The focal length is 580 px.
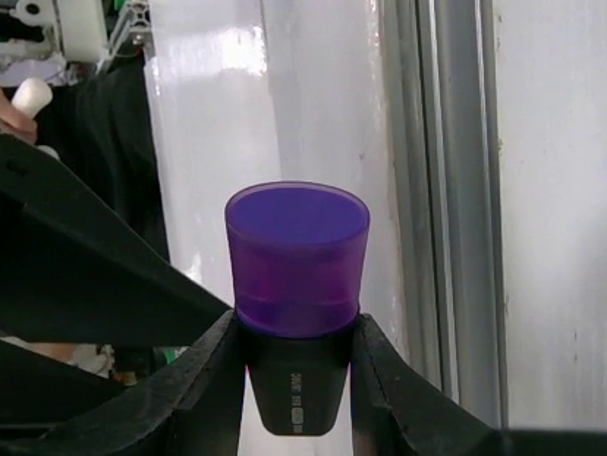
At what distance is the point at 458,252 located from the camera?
245 millimetres

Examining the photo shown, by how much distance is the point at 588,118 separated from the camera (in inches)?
6.84

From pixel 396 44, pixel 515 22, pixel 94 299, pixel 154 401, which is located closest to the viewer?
pixel 154 401

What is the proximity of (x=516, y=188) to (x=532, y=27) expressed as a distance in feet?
0.178

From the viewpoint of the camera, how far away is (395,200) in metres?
0.271

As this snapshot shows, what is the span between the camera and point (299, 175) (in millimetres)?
366

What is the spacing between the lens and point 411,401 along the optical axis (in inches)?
3.26

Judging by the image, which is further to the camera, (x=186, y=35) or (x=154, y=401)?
(x=186, y=35)

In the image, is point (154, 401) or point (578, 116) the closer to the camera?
point (154, 401)

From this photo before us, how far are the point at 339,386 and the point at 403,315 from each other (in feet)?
0.621

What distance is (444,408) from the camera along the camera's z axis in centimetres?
8.1

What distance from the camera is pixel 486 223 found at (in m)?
0.224

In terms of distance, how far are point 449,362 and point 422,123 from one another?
0.361 ft

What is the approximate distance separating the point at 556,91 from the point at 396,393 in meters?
0.137

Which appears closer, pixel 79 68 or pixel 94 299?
pixel 94 299

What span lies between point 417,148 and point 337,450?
0.240 metres

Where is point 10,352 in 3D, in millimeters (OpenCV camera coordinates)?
(-61, 26, 121)

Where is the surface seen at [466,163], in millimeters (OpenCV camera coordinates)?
(65, -26, 228)

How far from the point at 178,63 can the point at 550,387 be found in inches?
20.87

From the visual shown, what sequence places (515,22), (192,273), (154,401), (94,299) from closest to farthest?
(154,401)
(94,299)
(515,22)
(192,273)

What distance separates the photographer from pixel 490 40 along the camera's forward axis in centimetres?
20.7

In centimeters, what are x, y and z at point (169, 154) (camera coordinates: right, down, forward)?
(-16.6, -9.0, 72.3)

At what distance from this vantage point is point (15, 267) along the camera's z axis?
15.4cm
